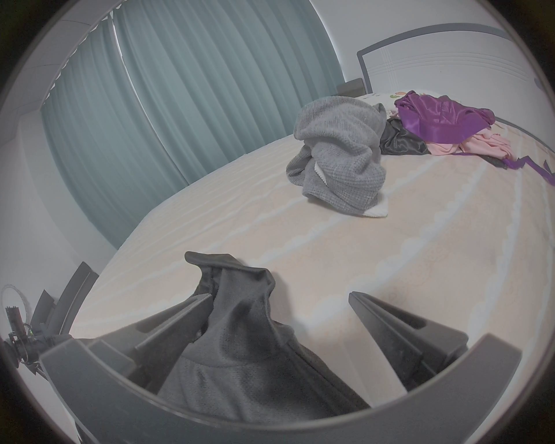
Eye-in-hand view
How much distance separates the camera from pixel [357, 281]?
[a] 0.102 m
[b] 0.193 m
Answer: [a] 0.102 m
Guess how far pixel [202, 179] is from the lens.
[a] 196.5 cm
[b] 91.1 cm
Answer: [b] 91.1 cm
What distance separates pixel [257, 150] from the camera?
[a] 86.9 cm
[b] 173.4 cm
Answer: [a] 86.9 cm
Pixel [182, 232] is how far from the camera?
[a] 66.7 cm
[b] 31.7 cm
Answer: [b] 31.7 cm
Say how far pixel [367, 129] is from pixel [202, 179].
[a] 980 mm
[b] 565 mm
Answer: [a] 980 mm
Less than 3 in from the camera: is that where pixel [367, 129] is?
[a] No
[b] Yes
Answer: [a] No
